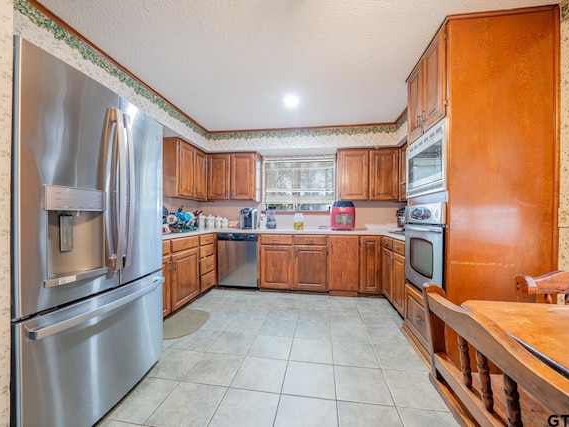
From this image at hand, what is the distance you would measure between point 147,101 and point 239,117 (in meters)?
1.07

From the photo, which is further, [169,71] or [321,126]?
[321,126]

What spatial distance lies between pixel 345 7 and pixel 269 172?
2794 millimetres

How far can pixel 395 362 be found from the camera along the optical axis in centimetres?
168

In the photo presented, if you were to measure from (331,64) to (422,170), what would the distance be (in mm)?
1176

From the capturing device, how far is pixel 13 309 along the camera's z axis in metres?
0.92

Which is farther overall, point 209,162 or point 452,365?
point 209,162

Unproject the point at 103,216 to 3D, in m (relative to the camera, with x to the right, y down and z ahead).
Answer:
(-0.89, 0.01, 1.21)

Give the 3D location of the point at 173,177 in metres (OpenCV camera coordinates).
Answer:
(-1.42, -0.46, 3.09)

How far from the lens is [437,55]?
1.60m

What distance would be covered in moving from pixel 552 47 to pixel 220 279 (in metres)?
3.76

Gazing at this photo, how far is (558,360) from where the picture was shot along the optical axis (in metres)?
0.54

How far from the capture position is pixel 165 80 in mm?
2349

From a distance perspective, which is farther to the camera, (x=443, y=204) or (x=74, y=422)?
(x=443, y=204)

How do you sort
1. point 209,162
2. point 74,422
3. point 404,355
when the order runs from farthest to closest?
1. point 209,162
2. point 404,355
3. point 74,422

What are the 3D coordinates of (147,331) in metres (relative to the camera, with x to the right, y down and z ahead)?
(-0.88, 0.76, 1.56)

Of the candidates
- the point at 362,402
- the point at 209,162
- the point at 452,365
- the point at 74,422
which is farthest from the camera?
the point at 209,162

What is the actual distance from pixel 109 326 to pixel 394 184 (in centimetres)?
340

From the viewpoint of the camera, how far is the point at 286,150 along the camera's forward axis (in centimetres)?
363

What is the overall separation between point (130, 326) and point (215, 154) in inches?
115

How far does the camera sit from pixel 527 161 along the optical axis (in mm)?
1409

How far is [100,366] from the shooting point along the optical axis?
4.01ft

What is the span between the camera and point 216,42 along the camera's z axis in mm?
1797
